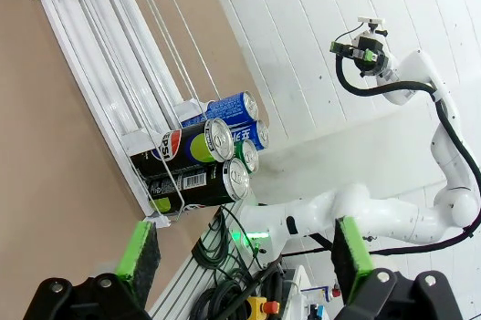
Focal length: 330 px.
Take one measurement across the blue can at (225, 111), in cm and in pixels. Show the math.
Actual size: about 13.6 cm
Opposite edges: (182, 123), (256, 104)
Apparent size = sqrt((256 - 182)^2 + (123 - 104)^2) = 76 px
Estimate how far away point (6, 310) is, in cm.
25.2
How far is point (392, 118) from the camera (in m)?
1.653
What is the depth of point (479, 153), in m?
1.499
